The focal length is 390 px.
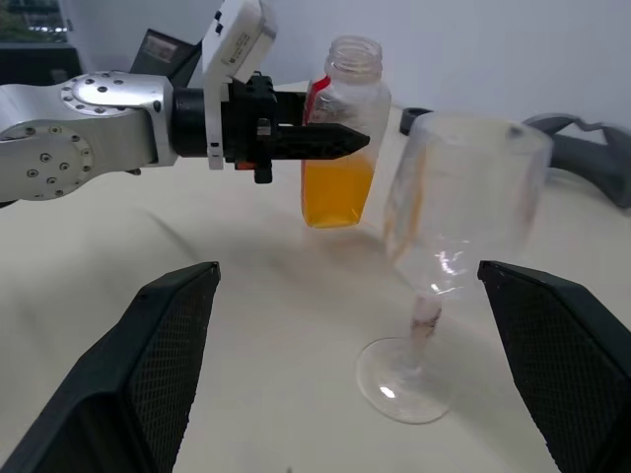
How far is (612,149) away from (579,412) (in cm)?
54.0

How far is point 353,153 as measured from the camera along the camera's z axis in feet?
1.031

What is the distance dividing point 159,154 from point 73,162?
5.5cm

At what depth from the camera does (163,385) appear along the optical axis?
66 mm

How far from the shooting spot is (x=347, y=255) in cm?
35.9

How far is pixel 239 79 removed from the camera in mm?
250

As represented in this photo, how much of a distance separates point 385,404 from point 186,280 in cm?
19.6

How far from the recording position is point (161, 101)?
25.5 centimetres

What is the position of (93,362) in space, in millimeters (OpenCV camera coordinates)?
(-34, 19, 59)

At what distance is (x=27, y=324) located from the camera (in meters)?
0.263

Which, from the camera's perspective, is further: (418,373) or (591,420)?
(418,373)

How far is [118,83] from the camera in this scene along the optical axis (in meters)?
0.258

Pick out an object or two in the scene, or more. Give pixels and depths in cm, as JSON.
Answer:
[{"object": "drink", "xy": [336, 192], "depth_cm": 34.4}]

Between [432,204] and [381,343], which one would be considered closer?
[432,204]

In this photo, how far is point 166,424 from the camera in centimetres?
6.7

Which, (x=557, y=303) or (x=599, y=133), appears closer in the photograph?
(x=557, y=303)

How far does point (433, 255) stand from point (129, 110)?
0.684 feet

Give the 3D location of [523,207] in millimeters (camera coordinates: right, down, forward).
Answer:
(91, -13, 165)
